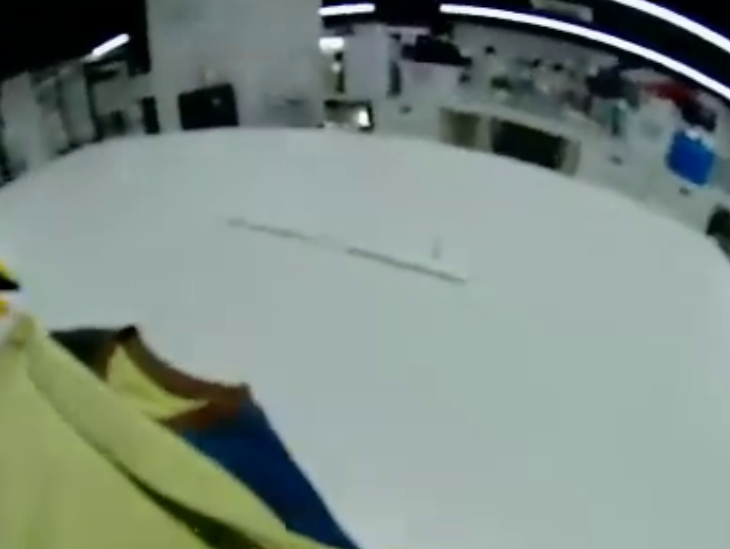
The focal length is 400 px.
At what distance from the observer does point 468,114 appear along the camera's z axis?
2.455 meters

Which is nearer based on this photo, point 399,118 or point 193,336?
point 193,336

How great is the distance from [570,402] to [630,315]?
0.167 m

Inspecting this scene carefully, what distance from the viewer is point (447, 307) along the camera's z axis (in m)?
0.309

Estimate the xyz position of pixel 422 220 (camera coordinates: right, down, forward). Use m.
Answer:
(0.068, -0.065, 0.468)

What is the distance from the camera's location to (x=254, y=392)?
22.1cm

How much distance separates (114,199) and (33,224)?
0.183m

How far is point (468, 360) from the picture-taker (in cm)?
25.6

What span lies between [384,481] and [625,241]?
521 mm

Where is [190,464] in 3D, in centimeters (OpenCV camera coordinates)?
(-7.2, 7.6, 13.8)

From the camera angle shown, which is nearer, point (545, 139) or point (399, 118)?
point (399, 118)

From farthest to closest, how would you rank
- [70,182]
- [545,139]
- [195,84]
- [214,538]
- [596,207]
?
[545,139] → [195,84] → [70,182] → [596,207] → [214,538]

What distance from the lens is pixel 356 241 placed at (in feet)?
1.332

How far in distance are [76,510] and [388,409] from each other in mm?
181

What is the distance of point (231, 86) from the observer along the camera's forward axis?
2375 millimetres

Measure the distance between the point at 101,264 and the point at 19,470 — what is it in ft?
0.920

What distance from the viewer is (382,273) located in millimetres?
352

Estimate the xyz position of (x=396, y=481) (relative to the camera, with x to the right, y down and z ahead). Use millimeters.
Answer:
(17, 99, 173)

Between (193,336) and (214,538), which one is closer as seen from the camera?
(214,538)

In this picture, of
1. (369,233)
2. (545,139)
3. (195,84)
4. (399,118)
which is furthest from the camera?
(545,139)

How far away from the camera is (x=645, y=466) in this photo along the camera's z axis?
0.586 feet

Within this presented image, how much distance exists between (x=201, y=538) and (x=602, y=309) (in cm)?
36.3

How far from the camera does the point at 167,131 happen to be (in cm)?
271.1
